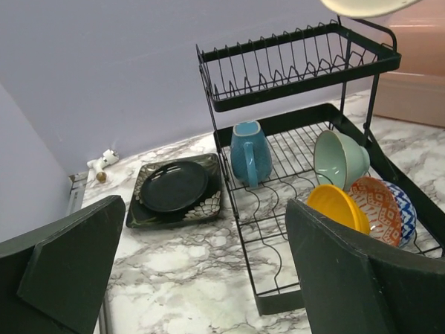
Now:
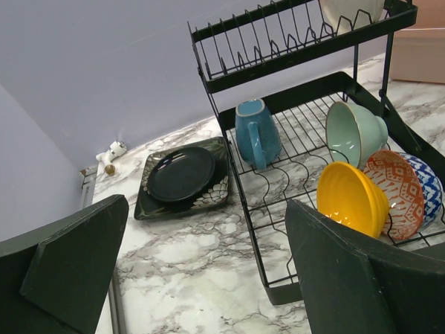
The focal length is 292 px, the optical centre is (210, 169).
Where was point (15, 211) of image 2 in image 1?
[5, 210]
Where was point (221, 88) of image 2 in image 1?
[227, 108]
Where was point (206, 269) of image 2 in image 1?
[195, 279]
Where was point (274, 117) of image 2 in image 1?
[266, 139]
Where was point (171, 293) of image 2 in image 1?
[160, 301]
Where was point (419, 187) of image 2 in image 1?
[396, 212]
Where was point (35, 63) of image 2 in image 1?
[39, 66]
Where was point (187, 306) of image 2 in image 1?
[176, 315]
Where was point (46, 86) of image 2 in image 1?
[46, 90]
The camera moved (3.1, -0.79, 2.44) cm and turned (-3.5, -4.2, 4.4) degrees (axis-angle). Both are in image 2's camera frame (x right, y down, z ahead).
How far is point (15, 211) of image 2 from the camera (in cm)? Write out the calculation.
Same point in image 1: (5, 210)
Lens distortion: small
With the camera's turn undone = (5, 210) rotated by (3.5, 4.2, -4.4) degrees = (40, 204)
Parallax in x = 40 - 15 = 25 px
Pixels from centre = 40 - 210 = -170 px
Depth = (focal length * move right - pixels from centre * move ahead) / parallax = (292 * 3.1 - (-170) * 2.44) / 25 = (905.2 - (-414.8)) / 25 = 1320 / 25 = 52.8 cm
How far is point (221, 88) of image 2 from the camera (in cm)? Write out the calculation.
Same point in image 1: (227, 108)
Lens distortion: small
With the camera's turn undone = (227, 108) rotated by (3.5, 4.2, -4.4) degrees = (243, 87)
Parallax in x = 243 - 221 = 22 px
Pixels from centre = 243 - 210 = 33 px
Depth = (focal length * move right - pixels from centre * move ahead) / parallax = (292 * 3.1 - 33 * 2.44) / 22 = (905.2 - 80.52) / 22 = 824.68 / 22 = 37.5 cm
